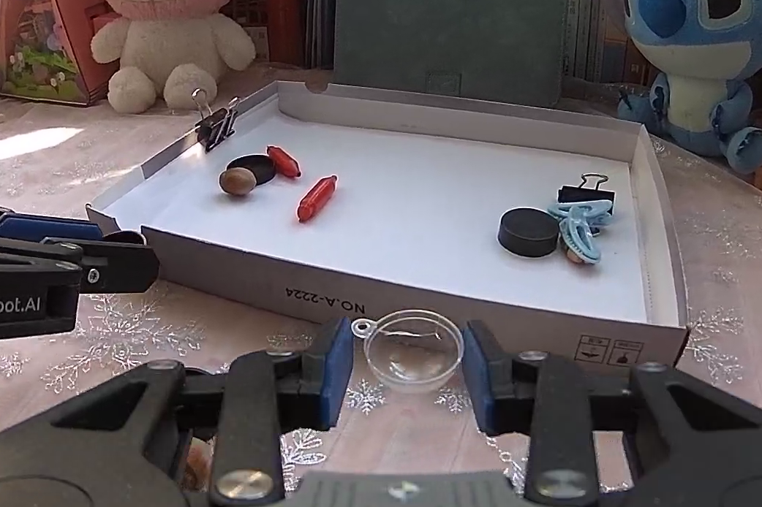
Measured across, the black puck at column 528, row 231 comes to 0.033 metres.
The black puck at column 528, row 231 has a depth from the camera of 0.289 metres.
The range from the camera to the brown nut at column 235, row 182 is 0.332 metres.
